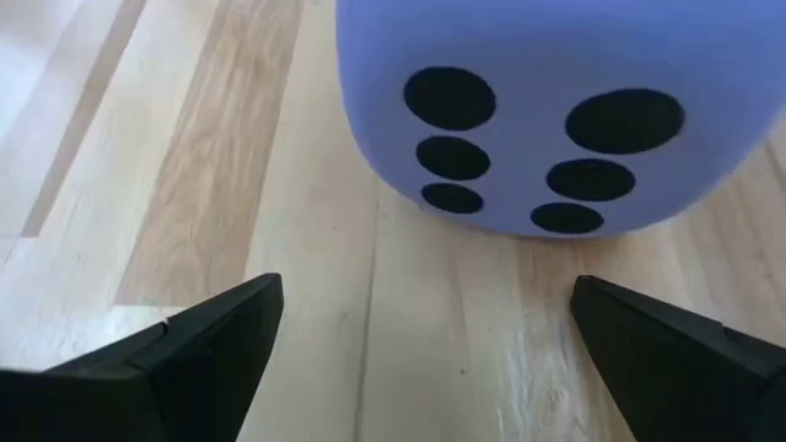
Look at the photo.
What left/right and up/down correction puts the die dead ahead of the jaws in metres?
0.02 m to the right, then 0.05 m up.
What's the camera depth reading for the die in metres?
0.07 m.
